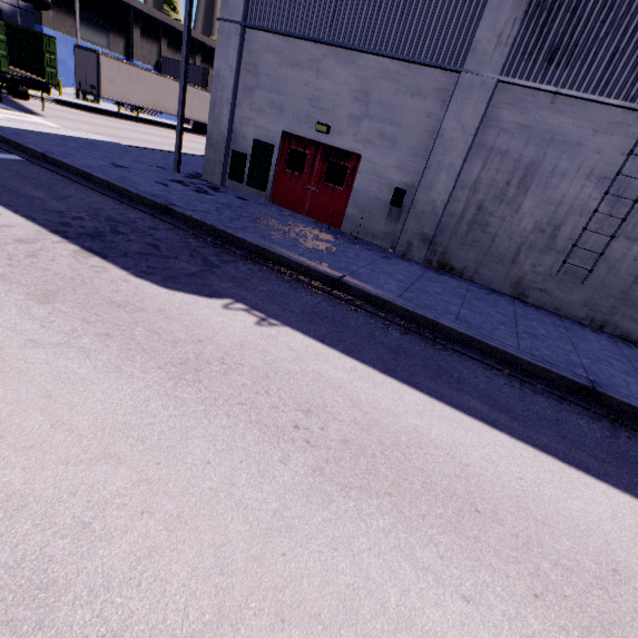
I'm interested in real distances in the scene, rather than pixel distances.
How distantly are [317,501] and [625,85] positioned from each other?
11136mm

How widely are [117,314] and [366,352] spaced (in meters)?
3.61

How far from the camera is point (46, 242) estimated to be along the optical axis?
240 inches

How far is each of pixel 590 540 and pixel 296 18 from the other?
1388 centimetres

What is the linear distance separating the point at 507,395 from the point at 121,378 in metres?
5.43

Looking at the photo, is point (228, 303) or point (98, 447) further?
point (228, 303)

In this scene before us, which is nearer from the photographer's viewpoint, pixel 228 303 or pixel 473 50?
pixel 228 303

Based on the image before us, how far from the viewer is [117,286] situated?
17.7 ft

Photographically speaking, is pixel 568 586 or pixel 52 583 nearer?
pixel 52 583

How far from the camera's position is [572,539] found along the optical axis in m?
3.39

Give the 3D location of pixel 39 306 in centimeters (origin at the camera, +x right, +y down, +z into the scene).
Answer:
(-348, -14, 445)

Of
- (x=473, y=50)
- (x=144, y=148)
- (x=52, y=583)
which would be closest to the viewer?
(x=52, y=583)

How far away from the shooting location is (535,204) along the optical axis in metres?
9.66

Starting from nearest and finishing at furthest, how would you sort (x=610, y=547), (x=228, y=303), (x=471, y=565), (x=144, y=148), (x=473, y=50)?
1. (x=471, y=565)
2. (x=610, y=547)
3. (x=228, y=303)
4. (x=473, y=50)
5. (x=144, y=148)

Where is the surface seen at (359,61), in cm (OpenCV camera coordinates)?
(116, -741, 1058)

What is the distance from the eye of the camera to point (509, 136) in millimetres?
9506

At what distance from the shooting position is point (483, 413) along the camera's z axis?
16.3ft

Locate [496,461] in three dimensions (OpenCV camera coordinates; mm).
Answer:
(2079, 1679, 4120)

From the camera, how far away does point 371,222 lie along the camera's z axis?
1173 centimetres

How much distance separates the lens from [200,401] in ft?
12.2

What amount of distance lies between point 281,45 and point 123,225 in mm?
8018

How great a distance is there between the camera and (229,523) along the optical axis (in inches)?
105

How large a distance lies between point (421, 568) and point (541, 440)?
301 centimetres
